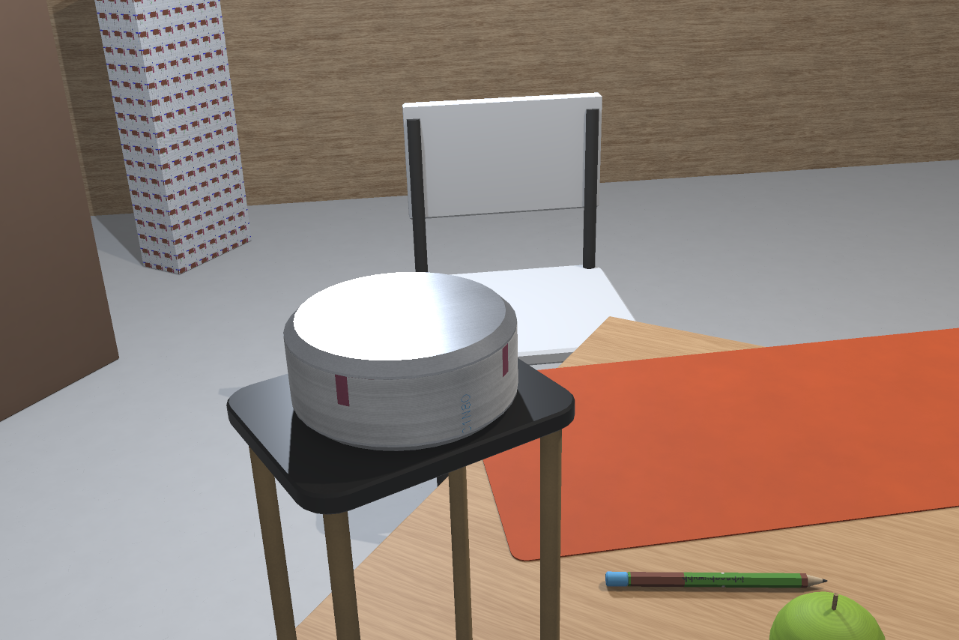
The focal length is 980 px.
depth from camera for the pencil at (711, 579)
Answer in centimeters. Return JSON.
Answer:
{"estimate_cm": 65.0}
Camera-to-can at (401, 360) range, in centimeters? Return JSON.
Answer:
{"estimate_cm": 32.1}
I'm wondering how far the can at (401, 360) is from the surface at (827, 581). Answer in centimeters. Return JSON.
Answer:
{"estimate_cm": 44.7}
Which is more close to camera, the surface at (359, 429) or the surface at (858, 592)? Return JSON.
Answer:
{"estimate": "surface at (359, 429)"}
